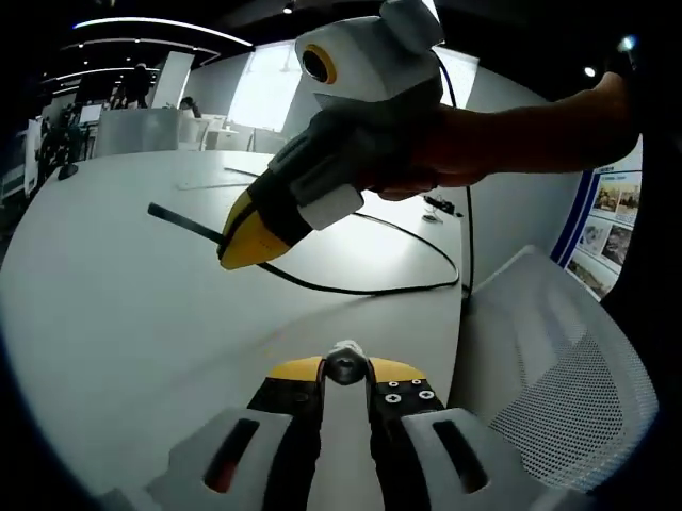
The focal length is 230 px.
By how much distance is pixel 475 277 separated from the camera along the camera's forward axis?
2206mm

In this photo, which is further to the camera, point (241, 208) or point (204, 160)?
point (204, 160)

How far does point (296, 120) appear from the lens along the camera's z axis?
288.4cm

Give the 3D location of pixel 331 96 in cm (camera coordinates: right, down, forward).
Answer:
(-0.7, -9.4, 10.7)

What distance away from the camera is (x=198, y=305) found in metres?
0.174

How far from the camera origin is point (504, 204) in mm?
1822

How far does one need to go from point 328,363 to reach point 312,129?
14.7 centimetres

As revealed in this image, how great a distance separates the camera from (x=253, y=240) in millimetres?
120

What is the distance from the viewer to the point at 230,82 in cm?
330.2

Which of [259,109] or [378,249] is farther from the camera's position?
[259,109]

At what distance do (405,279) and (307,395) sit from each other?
0.315 m

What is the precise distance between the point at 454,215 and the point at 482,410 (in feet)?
5.904

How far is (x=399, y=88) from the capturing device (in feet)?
0.265

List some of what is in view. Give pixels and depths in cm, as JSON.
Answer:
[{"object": "gland", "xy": [343, 363], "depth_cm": 11.2}]

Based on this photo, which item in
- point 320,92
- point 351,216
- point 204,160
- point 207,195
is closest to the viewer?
point 320,92

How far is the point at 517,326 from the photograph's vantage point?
0.259 meters

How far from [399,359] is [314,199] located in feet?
0.578

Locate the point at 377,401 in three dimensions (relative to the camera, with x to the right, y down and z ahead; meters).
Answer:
(0.012, 0.052, 0.069)
